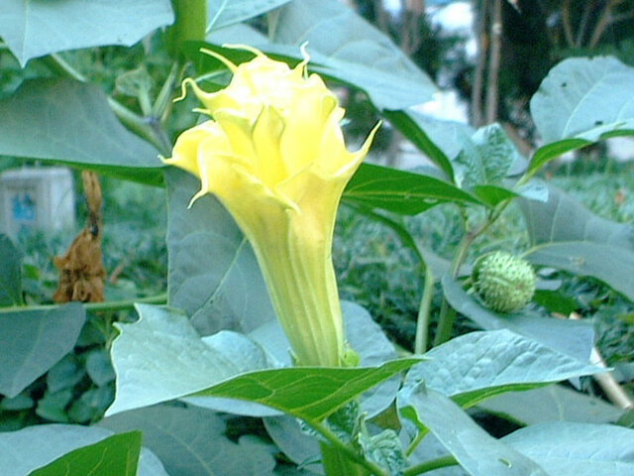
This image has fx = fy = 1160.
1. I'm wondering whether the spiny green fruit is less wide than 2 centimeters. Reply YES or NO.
NO
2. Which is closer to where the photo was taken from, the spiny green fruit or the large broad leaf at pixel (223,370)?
the large broad leaf
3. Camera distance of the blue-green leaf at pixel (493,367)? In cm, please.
about 50.1 centimeters
